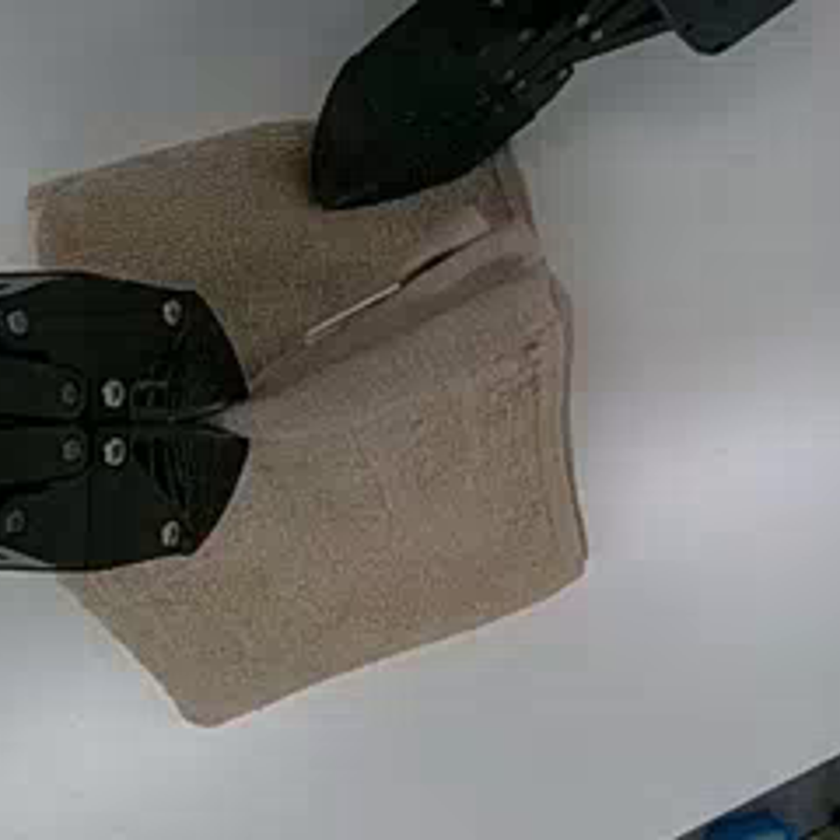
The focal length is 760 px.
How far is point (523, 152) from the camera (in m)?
0.30
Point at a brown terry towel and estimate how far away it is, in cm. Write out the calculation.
Pixel: (400, 533)
Opposite edges: (286, 124), (338, 674)
Size in pixels = √((338 − 286)² + (674 − 124)²) = 552 px
Real size ≈ 22.6 cm
Depth = focal length × real size ÷ size in pixels = 760 × 22.6 ÷ 552 = 31.1 cm
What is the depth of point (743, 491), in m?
0.40
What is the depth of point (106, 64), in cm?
24.6
